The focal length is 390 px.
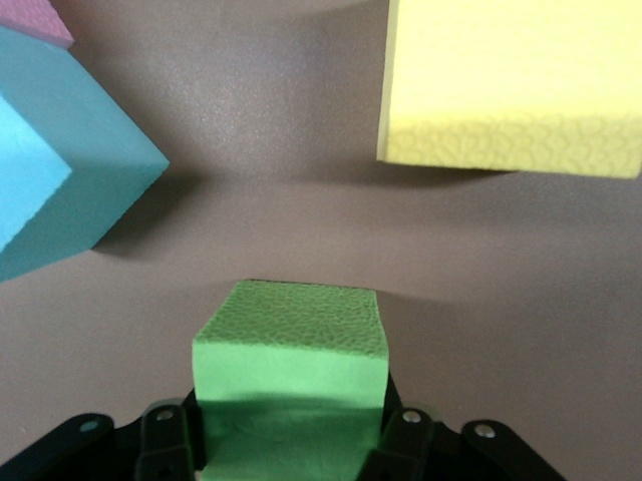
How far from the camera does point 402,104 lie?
90 mm

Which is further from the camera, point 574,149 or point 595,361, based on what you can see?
point 595,361

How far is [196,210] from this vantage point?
0.553 feet

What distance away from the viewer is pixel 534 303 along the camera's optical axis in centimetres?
16.4

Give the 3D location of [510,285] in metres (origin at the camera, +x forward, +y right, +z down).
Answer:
(0.164, 0.079, 0.017)

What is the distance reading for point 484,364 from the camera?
0.173 m

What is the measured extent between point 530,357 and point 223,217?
148 mm

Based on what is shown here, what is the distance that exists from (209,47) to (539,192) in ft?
0.468

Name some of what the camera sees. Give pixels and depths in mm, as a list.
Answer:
- yellow block [517,85]: 87 mm
- green block [292,386]: 117 mm

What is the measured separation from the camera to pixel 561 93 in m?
0.087

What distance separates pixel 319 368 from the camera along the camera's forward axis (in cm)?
11.5

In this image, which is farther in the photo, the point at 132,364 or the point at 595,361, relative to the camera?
the point at 132,364

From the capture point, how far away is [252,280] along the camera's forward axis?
17.2 centimetres

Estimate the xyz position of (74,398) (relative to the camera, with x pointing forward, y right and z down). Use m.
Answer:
(0.198, -0.128, 0.079)

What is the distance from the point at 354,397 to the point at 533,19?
10.7 centimetres

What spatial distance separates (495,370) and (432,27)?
0.146 meters

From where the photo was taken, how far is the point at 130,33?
153 millimetres

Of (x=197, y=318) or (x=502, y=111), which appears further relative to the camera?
(x=197, y=318)
